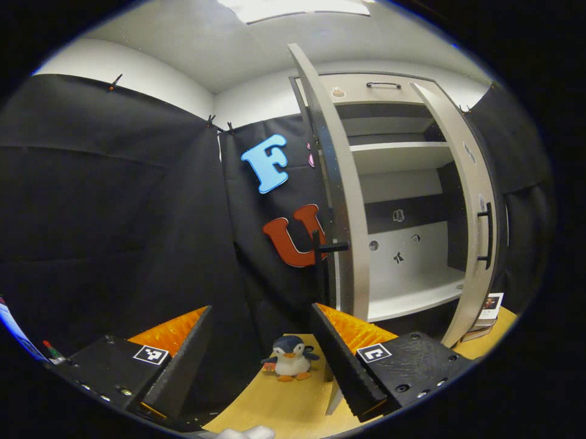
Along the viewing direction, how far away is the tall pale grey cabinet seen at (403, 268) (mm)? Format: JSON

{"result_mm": 611}

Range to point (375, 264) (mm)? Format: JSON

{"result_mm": 625}

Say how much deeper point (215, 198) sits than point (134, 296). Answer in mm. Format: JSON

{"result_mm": 504}

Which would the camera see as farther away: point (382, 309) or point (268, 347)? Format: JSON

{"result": "point (268, 347)"}

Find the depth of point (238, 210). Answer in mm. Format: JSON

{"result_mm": 1036}

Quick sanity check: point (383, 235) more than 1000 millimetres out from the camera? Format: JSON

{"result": false}

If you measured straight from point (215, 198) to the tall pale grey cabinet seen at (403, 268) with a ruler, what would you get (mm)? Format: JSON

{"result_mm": 911}

